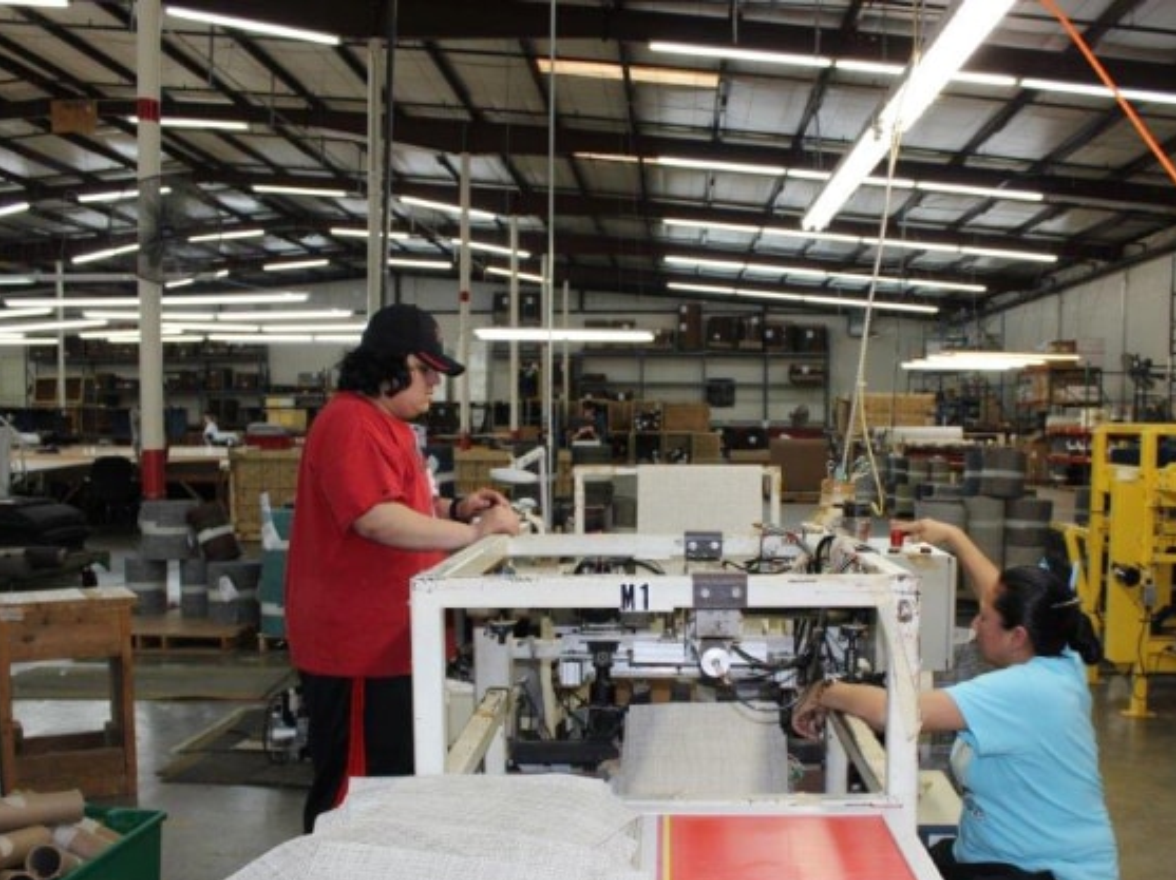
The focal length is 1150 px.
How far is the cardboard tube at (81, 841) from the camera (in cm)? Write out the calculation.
Opposite edges: (52, 839), (116, 839)
Real size ≈ 16.7 cm
Apparent size = 116 − 52 = 64 px
Depth = focal length × real size / apparent size = 1150 × 16.7 / 64 = 300.1 cm
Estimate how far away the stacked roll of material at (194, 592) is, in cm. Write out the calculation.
Opposite edges: (194, 557), (194, 619)
Real size ≈ 37.6 cm
Apparent size = 619 − 557 = 62 px
Depth = focal length × real size / apparent size = 1150 × 37.6 / 62 = 697.4 cm
